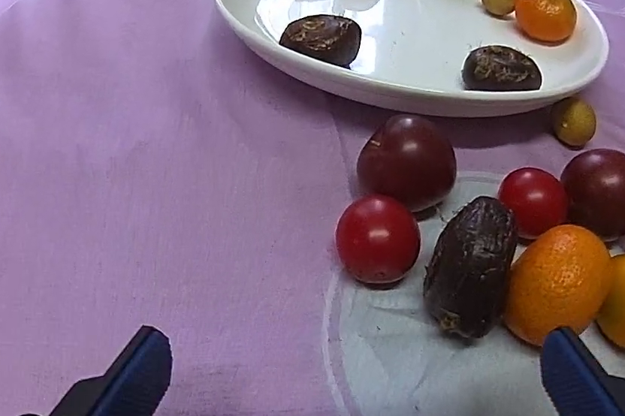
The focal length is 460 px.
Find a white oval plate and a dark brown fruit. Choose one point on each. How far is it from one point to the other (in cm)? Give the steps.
White oval plate: at (421, 27), depth ~ 28.4 cm
Dark brown fruit: at (467, 274), depth ~ 13.9 cm
Difference across the image ~ 13.7 cm
Depth difference = 28.4 - 13.9 = 14.5 cm
Straight-line distance = sqrt(difference across the image**2 + depth difference**2) = sqrt(13.7**2 + 14.5**2) = 19.9 cm
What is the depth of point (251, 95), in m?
0.23
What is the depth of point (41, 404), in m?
0.13
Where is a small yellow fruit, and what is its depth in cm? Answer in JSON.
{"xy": [572, 118], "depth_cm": 22.1}
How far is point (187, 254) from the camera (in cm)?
17.2
